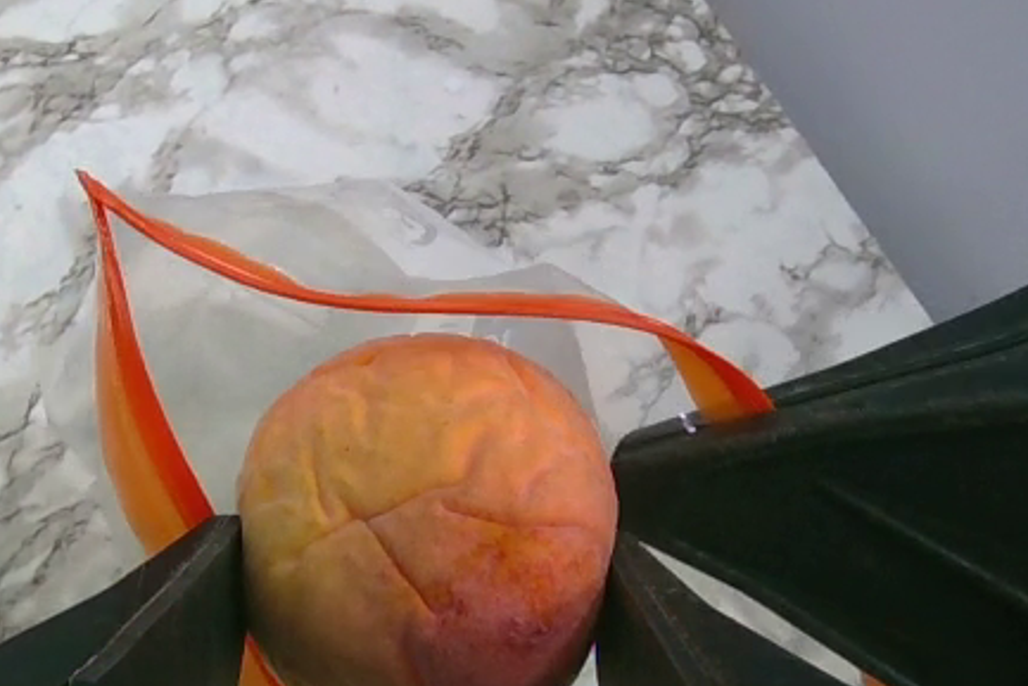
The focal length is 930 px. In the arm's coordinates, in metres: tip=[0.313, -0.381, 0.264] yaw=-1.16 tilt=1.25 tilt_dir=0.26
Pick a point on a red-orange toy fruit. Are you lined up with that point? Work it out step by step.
Red-orange toy fruit: pixel (428, 535)
Going straight down, the gripper lands at: (415, 555)
Error right in the picture: about -0.009 m
Error up in the picture: about -0.003 m
Picture right, in the arm's axes = (cos(yaw), sin(yaw)) = (cos(-1.16), sin(-1.16)) = (0.399, -0.917)
Picture up, in the arm's axes = (-sin(yaw), cos(yaw)) = (0.917, 0.399)
Move = error right * picture right + error up * picture up = -0.009 * (0.399, -0.917) + (-0.003) * (0.917, 0.399) = (-0.006, 0.007) m
Goal = tip + move = (0.313, -0.381) + (-0.006, 0.007) = (0.307, -0.374) m
Length of the move = sqrt((-0.006)^2 + 0.007^2) = 0.009 m
Lined up (within 0.02 m)? 0.009 < 0.02, so yes
